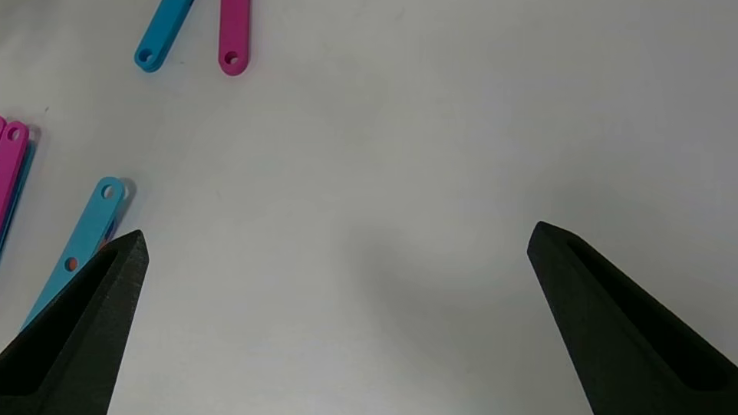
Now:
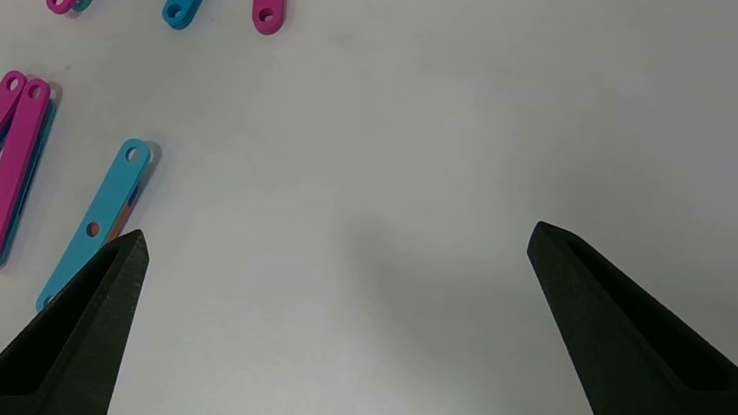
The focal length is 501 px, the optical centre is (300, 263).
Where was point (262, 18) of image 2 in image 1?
[228, 60]
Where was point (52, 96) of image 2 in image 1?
[31, 137]
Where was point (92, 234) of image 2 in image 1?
[70, 268]
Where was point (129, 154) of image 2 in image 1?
[104, 192]
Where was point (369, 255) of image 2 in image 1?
[333, 281]
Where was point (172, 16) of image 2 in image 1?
[143, 60]
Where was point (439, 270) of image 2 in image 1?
[399, 293]
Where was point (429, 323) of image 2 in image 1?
[391, 344]
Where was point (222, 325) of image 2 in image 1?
[197, 353]
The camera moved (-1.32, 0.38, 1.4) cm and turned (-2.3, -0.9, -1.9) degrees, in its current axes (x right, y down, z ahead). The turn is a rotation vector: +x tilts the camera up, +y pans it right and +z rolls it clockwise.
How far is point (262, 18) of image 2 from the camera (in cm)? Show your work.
In image 1: (228, 60)
Lens distortion: small
Corrected for the turn = (228, 60) rotated by (2.3, 0.9, 1.9) degrees = (242, 34)
Parallax in x = 242 - 262 = -20 px
Pixels from centre = 242 - 300 = -58 px
Depth = (focal length * move right - pixels from centre * move ahead) / parallax = (501 * (-1.32) - (-58) * 1.4) / (-20) = (-661.32 - (-81.2)) / (-20) = -580.12 / (-20) = 29.0 cm
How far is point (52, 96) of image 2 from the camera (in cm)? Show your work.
In image 1: (31, 137)
Lens distortion: small
Corrected for the turn = (31, 137) rotated by (2.3, 0.9, 1.9) degrees = (43, 108)
Parallax in y = 108 - 96 = 12 px
Pixels from centre = 108 - 263 = -155 px
Depth = (focal length * move down - pixels from centre * move ahead) / parallax = (501 * 0.38 - (-155) * 1.4) / 12 = (190.38 - (-217)) / 12 = 407.38 / 12 = 33.9 cm
